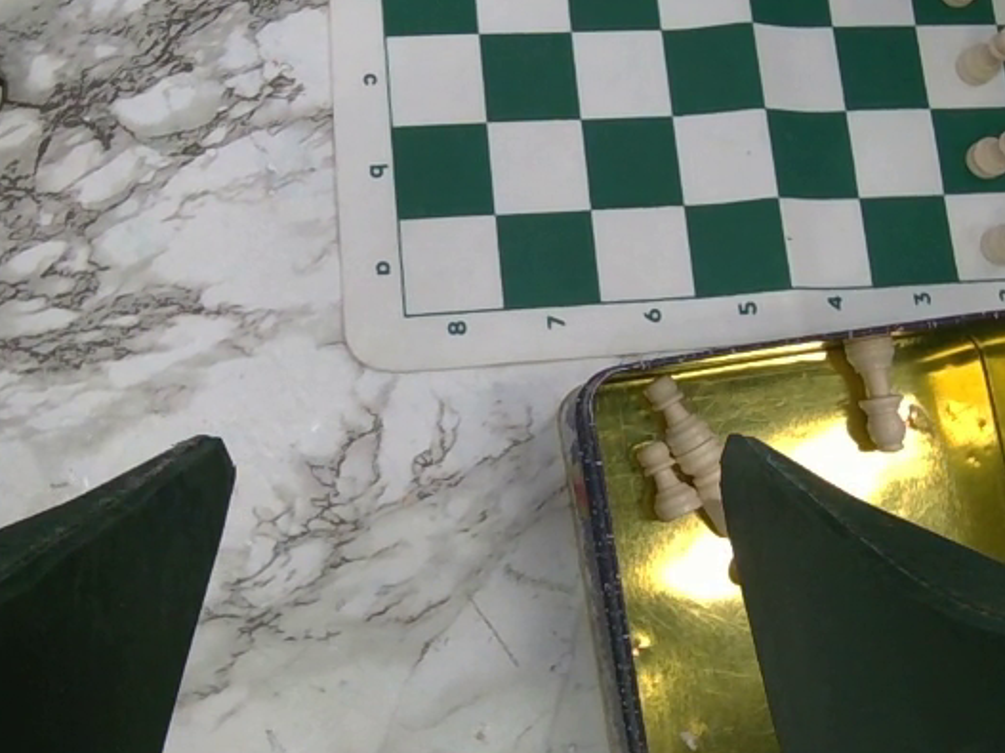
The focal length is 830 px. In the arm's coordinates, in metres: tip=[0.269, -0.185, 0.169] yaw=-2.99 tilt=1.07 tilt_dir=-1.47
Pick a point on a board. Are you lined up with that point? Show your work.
Board: pixel (664, 119)
Spot straight below the gripper: (449, 484)
Error right in the picture ≈ 0.083 m
Error up in the picture ≈ 0.141 m
Picture right, in the arm's axes = (cos(yaw), sin(yaw)) = (cos(-2.99), sin(-2.99)) = (-0.989, -0.151)
Picture up, in the arm's axes = (-sin(yaw), cos(yaw)) = (0.151, -0.989)
Move = error right × picture right + error up × picture up = 0.083 × (-0.989, -0.151) + 0.141 × (0.151, -0.989) = (-0.061, -0.152) m
New position = tip + move = (0.269, -0.185) + (-0.061, -0.152) = (0.208, -0.337) m
Length of the move = √((-0.061)² + (-0.152)²) = 0.164 m
Lined up (within 0.02 m)? 0.164 ≥ 0.02, so no
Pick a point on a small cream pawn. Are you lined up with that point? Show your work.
Small cream pawn: pixel (979, 61)
Spot straight below the gripper: (449, 484)
Error right in the picture ≈ 0.214 m
Error up in the picture ≈ 0.169 m
Picture right, in the arm's axes = (cos(yaw), sin(yaw)) = (cos(-2.99), sin(-2.99)) = (-0.989, -0.151)
Picture up, in the arm's axes = (-sin(yaw), cos(yaw)) = (0.151, -0.989)
Move = error right × picture right + error up × picture up = 0.214 × (-0.989, -0.151) + 0.169 × (0.151, -0.989) = (-0.186, -0.199) m
New position = tip + move = (0.269, -0.185) + (-0.186, -0.199) = (0.083, -0.384) m
Length of the move = √((-0.186)² + (-0.199)²) = 0.272 m
Lined up (within 0.02 m)? 0.272 ≥ 0.02, so no
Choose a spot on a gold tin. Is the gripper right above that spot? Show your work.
Gold tin: pixel (996, 477)
Spot straight below the gripper: (449, 484)
Error right in the picture ≈ 0.209 m
Error up in the picture ≈ 0.000 m
Picture right, in the arm's axes = (cos(yaw), sin(yaw)) = (cos(-2.99), sin(-2.99)) = (-0.989, -0.151)
Picture up, in the arm's axes = (-sin(yaw), cos(yaw)) = (0.151, -0.989)
Move = error right × picture right + error up × picture up = 0.209 × (-0.989, -0.151) + 0.000 × (0.151, -0.989) = (-0.207, -0.032) m
New position = tip + move = (0.269, -0.185) + (-0.207, -0.032) = (0.062, -0.217) m
Length of the move = √((-0.207)² + (-0.032)²) = 0.209 m
Lined up (within 0.02 m)? 0.209 ≥ 0.02, so no
